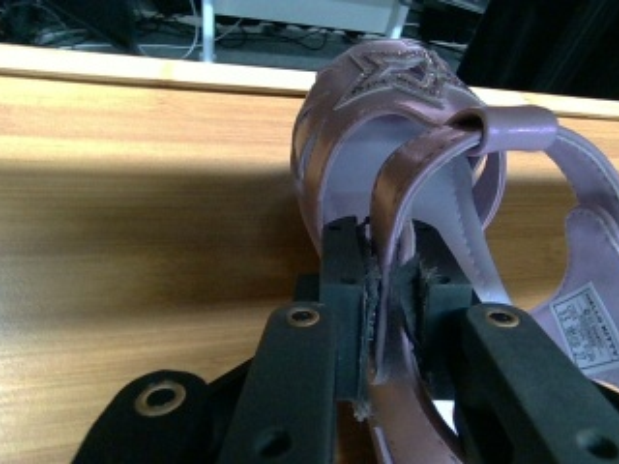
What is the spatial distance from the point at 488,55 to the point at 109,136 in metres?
1.514

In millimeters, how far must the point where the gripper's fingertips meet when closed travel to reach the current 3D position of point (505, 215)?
118

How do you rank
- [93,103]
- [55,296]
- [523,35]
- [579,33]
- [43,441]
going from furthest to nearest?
[523,35] → [579,33] → [93,103] → [55,296] → [43,441]

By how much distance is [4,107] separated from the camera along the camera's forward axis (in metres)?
0.184

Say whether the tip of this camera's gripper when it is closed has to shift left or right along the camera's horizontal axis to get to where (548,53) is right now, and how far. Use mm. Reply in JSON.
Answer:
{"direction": "right", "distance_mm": 730}

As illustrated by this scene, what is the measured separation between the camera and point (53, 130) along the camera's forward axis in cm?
18.0

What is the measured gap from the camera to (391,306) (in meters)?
0.085

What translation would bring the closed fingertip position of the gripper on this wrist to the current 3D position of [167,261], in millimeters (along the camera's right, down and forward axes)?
(-67, 3, 36)

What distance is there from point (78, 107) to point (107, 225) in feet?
0.236

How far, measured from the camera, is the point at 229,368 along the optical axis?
127 millimetres

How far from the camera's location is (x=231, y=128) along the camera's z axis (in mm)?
202

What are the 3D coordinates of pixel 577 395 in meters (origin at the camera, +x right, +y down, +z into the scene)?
(0.035, 0.021, 0.051)

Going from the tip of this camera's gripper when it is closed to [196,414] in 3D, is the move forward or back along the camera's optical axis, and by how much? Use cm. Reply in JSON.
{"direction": "back", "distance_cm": 5.7}

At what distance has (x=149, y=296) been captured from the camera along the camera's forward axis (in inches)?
5.47

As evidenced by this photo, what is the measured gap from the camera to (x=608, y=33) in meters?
1.187

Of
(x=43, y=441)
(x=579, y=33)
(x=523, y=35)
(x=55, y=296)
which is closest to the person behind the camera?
(x=43, y=441)

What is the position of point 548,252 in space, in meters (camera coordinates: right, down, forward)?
(0.111, 0.009, 0.187)

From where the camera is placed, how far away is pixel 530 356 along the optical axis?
0.195ft

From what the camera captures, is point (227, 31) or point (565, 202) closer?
point (565, 202)

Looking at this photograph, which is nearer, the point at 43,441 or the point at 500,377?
the point at 500,377

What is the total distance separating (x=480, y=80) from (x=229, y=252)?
1.563 metres

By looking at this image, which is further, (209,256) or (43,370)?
(209,256)

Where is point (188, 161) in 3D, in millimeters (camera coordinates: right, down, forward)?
(-51, -30, 183)

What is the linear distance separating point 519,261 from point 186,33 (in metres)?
1.960

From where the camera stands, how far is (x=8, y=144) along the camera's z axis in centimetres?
17.1

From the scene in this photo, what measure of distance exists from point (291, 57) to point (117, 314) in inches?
77.24

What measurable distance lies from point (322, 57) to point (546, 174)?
6.272ft
